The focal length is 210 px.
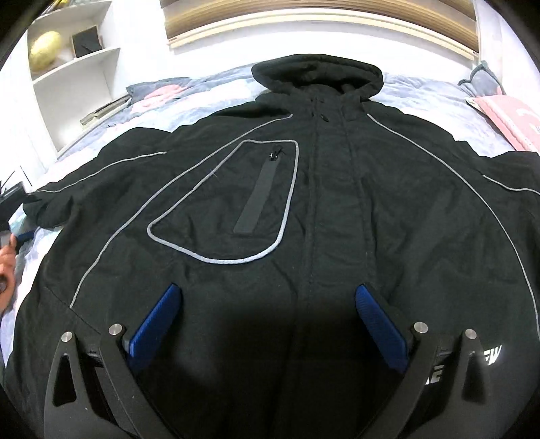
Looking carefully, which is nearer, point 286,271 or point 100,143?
point 286,271

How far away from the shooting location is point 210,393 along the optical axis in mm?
74

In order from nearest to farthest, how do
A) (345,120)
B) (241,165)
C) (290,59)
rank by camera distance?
1. (241,165)
2. (345,120)
3. (290,59)

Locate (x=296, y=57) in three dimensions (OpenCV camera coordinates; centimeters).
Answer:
(5.9, -35.9, 33.9)

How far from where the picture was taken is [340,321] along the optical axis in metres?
0.098

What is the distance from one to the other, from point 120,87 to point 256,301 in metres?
1.246

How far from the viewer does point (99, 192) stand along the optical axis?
0.161m

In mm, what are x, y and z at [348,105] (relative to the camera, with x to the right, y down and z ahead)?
(130, -194, 284)

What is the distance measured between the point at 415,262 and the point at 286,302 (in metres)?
0.090

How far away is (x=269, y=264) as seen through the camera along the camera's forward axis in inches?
4.97

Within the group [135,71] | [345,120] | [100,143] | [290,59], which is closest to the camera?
[345,120]

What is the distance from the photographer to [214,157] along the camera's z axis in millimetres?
215

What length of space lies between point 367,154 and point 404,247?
0.417ft

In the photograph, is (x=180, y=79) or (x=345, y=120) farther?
(x=180, y=79)

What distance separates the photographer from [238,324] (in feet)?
0.333

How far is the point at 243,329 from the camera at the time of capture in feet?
0.327

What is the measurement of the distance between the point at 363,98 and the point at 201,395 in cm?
43.5

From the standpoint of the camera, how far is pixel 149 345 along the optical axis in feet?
0.216

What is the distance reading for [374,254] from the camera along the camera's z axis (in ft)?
0.402

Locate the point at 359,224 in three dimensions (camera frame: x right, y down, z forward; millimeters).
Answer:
(64, 0, 139)

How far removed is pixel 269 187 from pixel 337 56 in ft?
1.296

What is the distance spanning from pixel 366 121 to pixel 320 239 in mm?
234

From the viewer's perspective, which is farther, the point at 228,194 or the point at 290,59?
the point at 290,59
